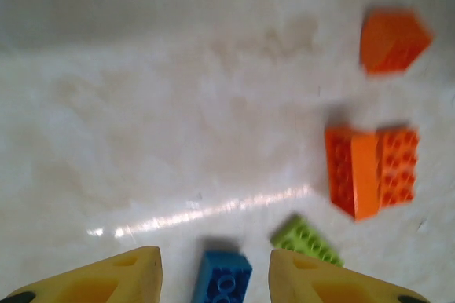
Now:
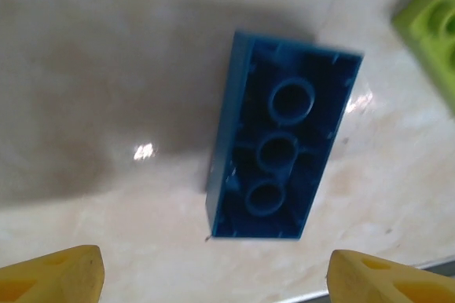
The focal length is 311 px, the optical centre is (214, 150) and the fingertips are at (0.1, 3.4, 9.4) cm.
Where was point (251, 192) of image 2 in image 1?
out of view
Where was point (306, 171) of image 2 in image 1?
out of view
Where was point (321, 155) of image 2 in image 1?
out of view
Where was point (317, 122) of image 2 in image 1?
[237, 290]
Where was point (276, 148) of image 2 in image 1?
[221, 302]
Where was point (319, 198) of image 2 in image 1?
out of view
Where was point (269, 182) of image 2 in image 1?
out of view
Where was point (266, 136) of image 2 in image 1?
[214, 297]
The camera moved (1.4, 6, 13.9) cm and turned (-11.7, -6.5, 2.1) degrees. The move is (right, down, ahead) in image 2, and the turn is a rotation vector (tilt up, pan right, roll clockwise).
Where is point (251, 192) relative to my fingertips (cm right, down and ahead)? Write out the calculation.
In image 1: out of view, so can't triangulate
Estimated depth ≈ 10.2 cm
Right of the camera = (x − centre x) × depth ÷ focal length = (251 − 214) × 10.2 ÷ 311 = 1.2 cm
Down from the camera = (y − centre y) × depth ÷ focal length = (192 − 150) × 10.2 ÷ 311 = 1.4 cm
Offset = (right, down, depth) − fingertips = (1.2, 1.4, 10.2) − (0.1, 3.4, 9.4) = (1.1, -2.0, 0.8) cm
Between the fingers? no
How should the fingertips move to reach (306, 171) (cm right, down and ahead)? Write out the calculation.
In image 1: out of view, so can't triangulate
Estimated depth ≈ 9.8 cm
Right of the camera = (x − centre x) × depth ÷ focal length = (306 − 214) × 9.8 ÷ 311 = 2.9 cm
Down from the camera = (y − centre y) × depth ÷ focal length = (171 − 150) × 9.8 ÷ 311 = 0.7 cm
Offset = (right, down, depth) − fingertips = (2.9, 0.7, 9.8) − (0.1, 3.4, 9.4) = (2.8, -2.7, 0.4) cm
Between the fingers? no
